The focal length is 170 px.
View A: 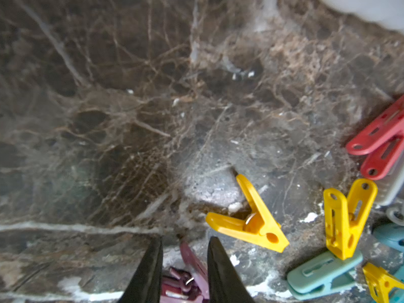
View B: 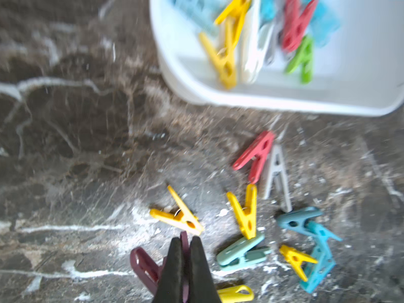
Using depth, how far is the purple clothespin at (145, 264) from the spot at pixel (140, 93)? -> It comes to 12.8cm.
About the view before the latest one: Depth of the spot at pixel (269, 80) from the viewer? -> Roughly 9.1cm.
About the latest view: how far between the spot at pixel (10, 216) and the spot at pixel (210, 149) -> About 18.3cm.
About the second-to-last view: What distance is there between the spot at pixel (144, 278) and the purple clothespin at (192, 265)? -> They're about 4.0cm apart.
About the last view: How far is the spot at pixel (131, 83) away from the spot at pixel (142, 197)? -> Roughly 10.0cm.
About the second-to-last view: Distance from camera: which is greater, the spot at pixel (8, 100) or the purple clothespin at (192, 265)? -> The purple clothespin at (192, 265) is further away.
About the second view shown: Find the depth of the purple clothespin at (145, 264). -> I'd say 8.7cm.
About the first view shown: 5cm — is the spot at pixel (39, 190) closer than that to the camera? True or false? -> False.
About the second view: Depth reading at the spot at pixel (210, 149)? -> It's about 18.3cm away.
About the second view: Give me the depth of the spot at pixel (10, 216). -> The depth is 12.2cm.
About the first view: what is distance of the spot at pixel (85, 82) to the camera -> Somewhere near 6.4cm.
